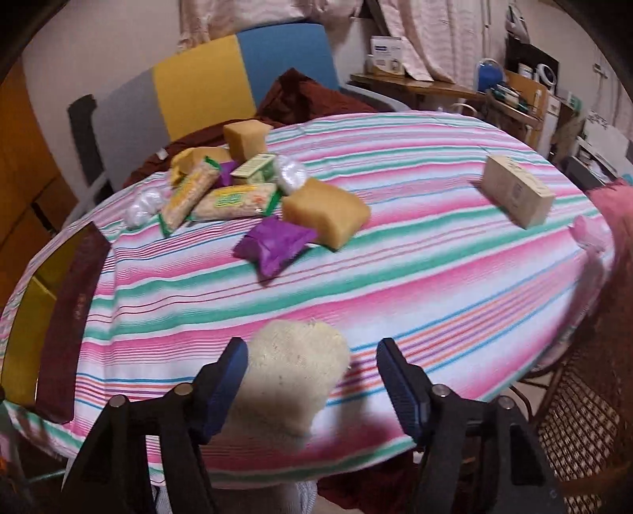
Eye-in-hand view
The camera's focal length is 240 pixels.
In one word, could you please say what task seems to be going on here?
Picking

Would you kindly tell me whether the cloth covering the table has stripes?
Yes, the cloth has stripes.

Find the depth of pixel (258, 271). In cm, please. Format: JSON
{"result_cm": 21.0}

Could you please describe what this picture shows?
A black two-fingered gripper is at a pale, spongy-looking object on a striped tablecloth, with colourful packets, tan blocks, small boxes and an open container also on the table.

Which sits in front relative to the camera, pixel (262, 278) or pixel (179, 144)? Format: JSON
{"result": "pixel (262, 278)"}

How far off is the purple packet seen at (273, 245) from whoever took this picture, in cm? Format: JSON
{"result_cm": 18.9}

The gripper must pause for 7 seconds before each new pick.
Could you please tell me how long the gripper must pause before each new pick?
It must pause for 7 seconds.

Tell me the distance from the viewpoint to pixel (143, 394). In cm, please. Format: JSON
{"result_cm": 14.5}

